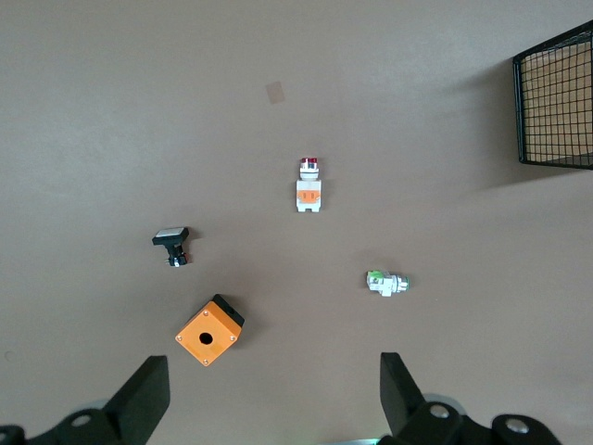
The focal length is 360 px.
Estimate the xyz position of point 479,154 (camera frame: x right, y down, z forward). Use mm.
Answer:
(277, -111, 550)

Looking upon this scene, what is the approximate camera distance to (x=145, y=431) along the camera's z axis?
125 mm

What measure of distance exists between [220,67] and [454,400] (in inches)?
27.53

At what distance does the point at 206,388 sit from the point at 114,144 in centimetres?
46.4

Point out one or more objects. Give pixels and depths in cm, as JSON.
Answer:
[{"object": "button", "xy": [209, 332], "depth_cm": 57.3}]

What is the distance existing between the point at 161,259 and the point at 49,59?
0.35 meters

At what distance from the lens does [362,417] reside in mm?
672

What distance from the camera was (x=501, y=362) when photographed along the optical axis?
632 millimetres

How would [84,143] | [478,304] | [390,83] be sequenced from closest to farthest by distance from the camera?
[390,83] → [84,143] → [478,304]

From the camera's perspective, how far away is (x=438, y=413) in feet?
0.34

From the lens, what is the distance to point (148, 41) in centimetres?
53.1

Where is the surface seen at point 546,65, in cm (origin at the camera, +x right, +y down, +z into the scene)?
(34.1, -22.3, 49.2)

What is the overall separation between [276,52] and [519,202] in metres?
0.44

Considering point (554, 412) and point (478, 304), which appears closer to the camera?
point (478, 304)

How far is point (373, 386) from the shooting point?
65.5 centimetres

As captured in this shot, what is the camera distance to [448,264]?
59.4cm

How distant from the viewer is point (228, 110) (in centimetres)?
55.0

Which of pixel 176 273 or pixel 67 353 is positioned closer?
pixel 176 273
